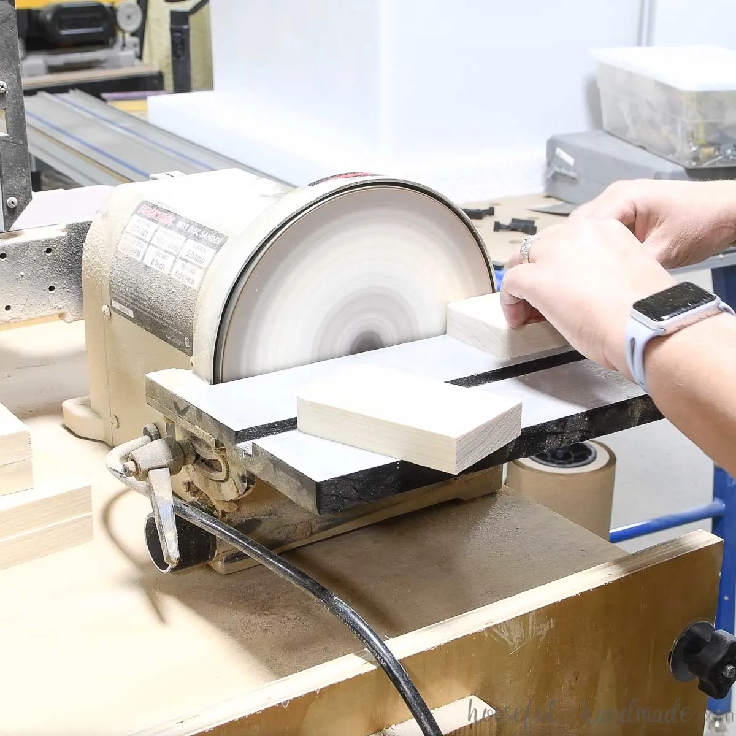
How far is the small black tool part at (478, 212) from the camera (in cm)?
226.3
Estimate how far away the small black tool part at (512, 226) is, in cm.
213.6
